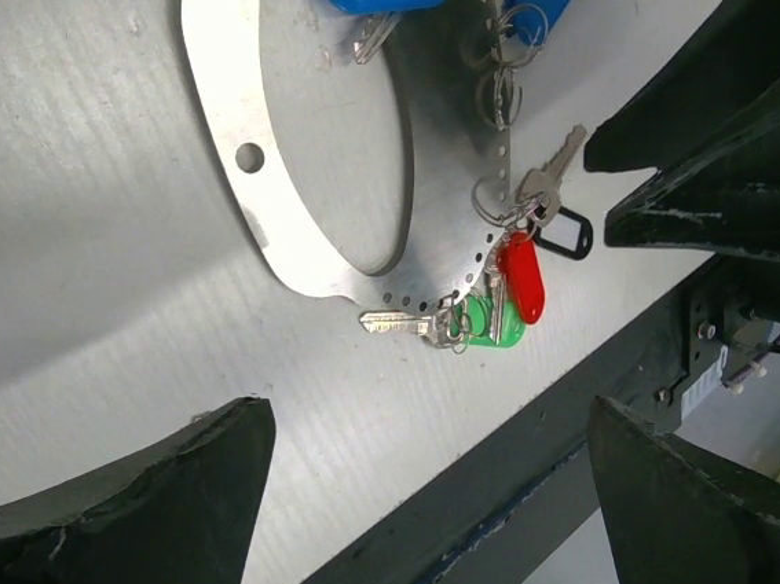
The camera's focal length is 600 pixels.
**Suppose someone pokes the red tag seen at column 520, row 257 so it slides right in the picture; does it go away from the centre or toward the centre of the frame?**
Away from the centre.

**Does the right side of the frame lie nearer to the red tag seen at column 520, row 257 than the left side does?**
Yes.

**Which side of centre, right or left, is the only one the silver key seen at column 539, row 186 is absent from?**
Left.

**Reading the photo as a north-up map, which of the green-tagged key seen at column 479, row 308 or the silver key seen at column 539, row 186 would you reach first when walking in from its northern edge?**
The silver key.

